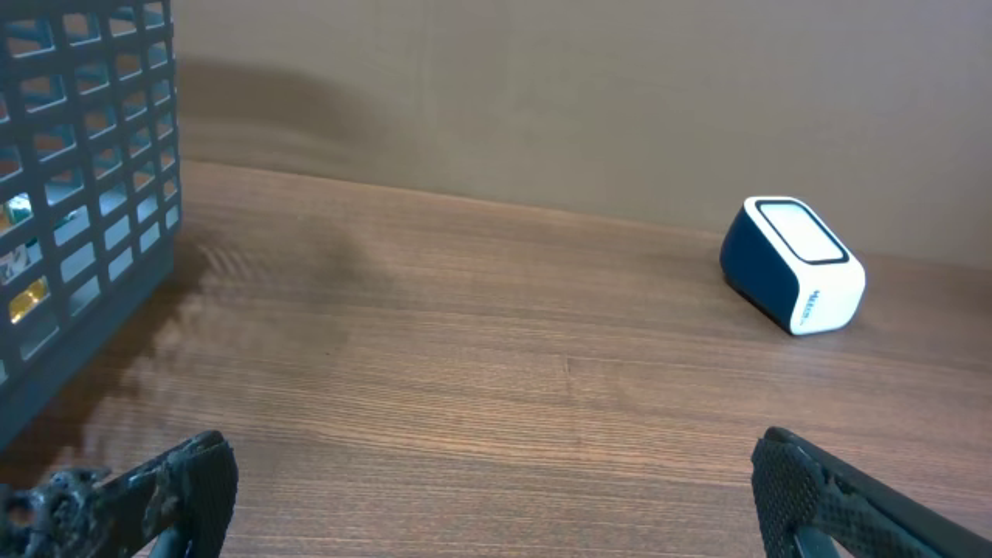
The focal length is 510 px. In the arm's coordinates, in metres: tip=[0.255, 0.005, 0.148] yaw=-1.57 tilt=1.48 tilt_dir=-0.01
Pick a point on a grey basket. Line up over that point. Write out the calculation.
Grey basket: at (87, 62)
Spot straight below the gripper: below the picture
Error right in the picture ≈ -0.212 m
Error up in the picture ≈ 0.208 m
Picture right, in the arm's axes = (cos(yaw), sin(yaw)) = (cos(-1.57), sin(-1.57)) = (0.001, -1.000)
Picture up, in the arm's axes = (-sin(yaw), cos(yaw)) = (1.000, 0.001)
Move = error right × picture right + error up × picture up = -0.212 × (0.001, -1.000) + 0.208 × (1.000, 0.001) = (0.208, 0.212) m
Goal = tip + move = (0.255, 0.005) + (0.208, 0.212) = (0.463, 0.217) m
Distance to move = √(0.208² + 0.212²) = 0.297 m
Lined up already (within 0.02 m)? 0.297 ≥ 0.02, so no
